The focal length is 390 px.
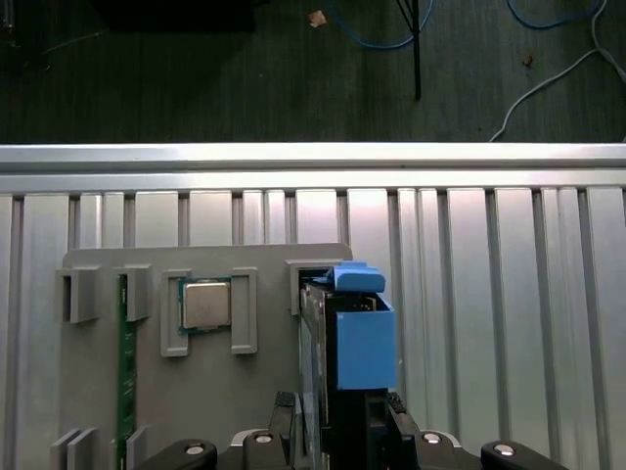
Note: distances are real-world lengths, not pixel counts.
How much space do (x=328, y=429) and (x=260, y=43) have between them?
1.203 m

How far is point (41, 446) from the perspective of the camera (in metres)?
0.259

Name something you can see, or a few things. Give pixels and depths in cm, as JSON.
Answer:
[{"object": "processor", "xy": [206, 306], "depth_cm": 26.2}, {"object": "disk", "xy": [362, 347], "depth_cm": 12.9}, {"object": "memory stick", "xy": [125, 372], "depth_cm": 24.6}]

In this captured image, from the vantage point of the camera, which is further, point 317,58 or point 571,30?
point 571,30

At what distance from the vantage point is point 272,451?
9.8 cm

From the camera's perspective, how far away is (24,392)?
261 millimetres

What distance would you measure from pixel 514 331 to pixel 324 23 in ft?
3.714

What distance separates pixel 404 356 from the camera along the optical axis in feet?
0.943

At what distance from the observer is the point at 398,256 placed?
0.294m

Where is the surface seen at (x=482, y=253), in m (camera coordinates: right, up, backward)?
(0.131, -0.011, -0.298)

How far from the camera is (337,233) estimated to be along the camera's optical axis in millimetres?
291

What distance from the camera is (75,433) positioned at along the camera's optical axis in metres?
0.253

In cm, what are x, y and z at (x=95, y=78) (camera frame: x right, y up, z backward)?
(-62.1, 45.7, -108.9)

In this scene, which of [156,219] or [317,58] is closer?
[156,219]

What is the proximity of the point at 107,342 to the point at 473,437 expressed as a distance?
0.272 m

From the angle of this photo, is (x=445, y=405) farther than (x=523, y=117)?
No

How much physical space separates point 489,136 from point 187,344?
117.0 centimetres

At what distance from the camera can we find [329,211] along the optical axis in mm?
291
